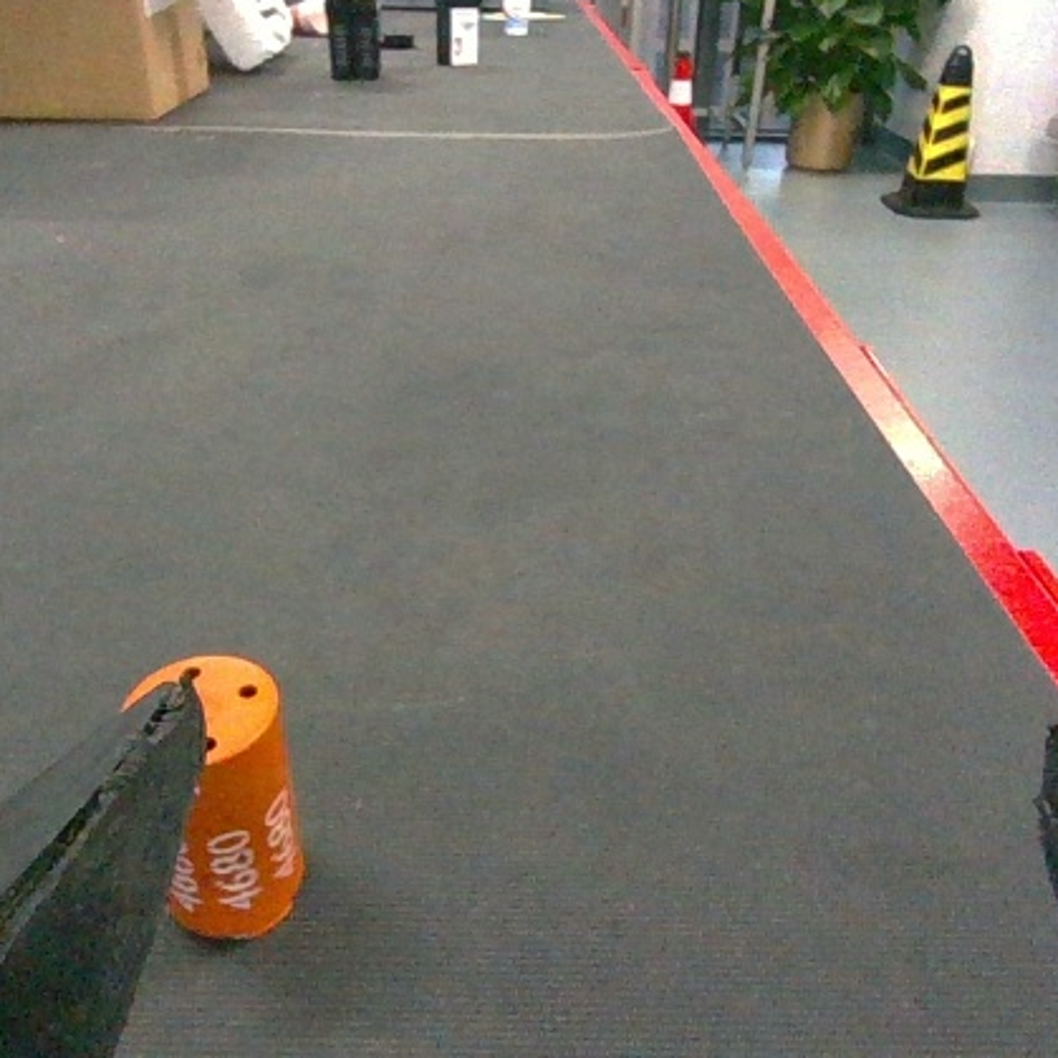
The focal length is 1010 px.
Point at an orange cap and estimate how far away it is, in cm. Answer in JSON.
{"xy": [231, 804], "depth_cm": 28.2}
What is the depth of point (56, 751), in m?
0.380
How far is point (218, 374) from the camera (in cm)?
68.3
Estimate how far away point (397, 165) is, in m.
1.208
